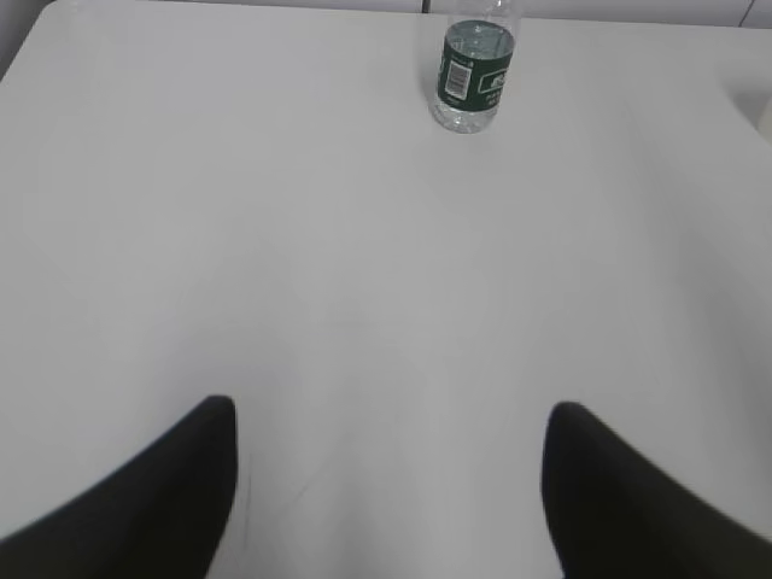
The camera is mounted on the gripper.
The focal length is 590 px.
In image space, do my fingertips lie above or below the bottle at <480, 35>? Below.
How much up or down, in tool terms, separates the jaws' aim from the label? 39 millimeters up.
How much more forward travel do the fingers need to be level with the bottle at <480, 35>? 417 millimeters.
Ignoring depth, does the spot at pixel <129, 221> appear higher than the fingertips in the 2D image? Yes.
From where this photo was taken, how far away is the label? 509 millimeters.
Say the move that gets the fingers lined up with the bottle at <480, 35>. 71 millimeters right and 77 millimeters up.
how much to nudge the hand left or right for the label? 68 millimeters right.
